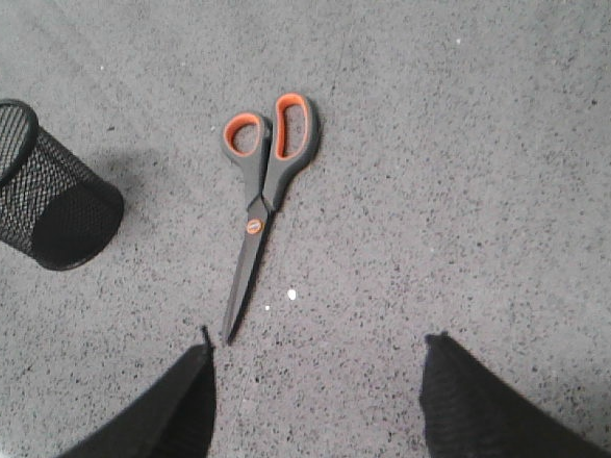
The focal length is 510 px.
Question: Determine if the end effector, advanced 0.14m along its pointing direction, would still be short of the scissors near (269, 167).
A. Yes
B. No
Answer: A. Yes

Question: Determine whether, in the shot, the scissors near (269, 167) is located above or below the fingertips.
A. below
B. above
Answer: B. above

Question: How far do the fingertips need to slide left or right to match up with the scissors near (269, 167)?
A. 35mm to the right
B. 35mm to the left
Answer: B. 35mm to the left

